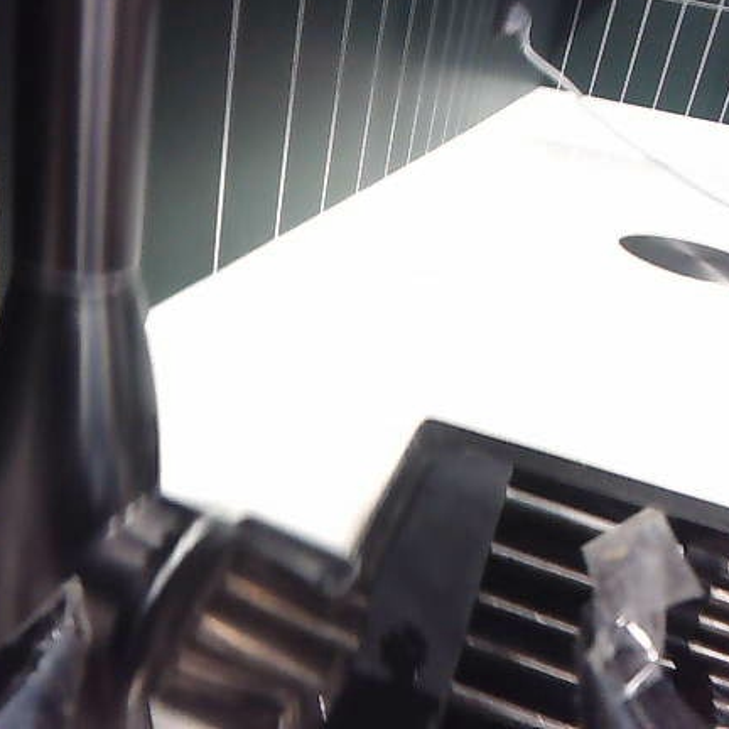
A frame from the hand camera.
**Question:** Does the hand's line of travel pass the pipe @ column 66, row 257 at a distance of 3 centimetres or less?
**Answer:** no

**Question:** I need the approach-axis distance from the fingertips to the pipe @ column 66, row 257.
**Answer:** 2.8 inches or so.

